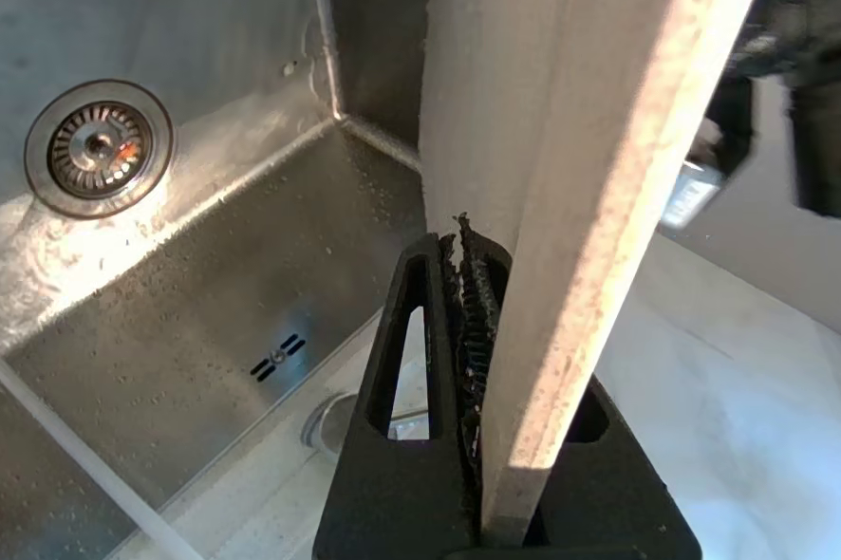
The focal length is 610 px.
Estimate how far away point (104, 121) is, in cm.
46.5
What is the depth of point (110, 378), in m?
0.485
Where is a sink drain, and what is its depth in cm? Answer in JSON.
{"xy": [96, 153], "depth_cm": 47.4}
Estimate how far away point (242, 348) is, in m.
0.502
